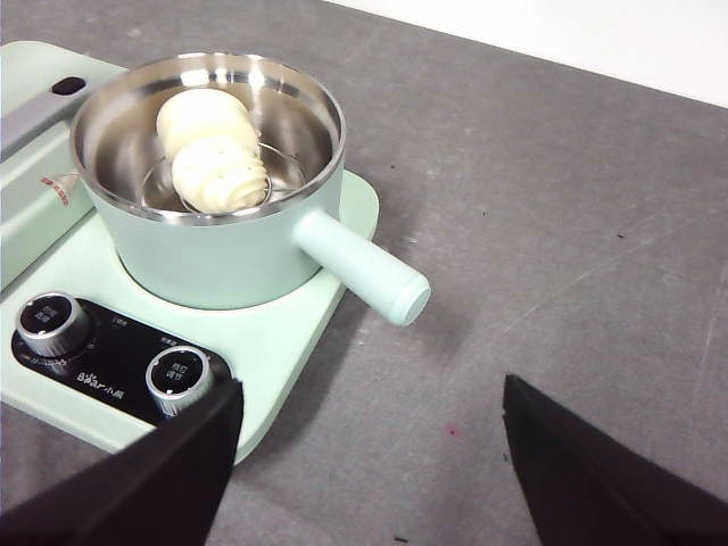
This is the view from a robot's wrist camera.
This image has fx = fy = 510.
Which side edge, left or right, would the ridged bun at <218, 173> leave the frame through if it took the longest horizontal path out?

right

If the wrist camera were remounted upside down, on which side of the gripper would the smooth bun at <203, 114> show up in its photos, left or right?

right

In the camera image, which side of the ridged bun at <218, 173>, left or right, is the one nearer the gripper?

right

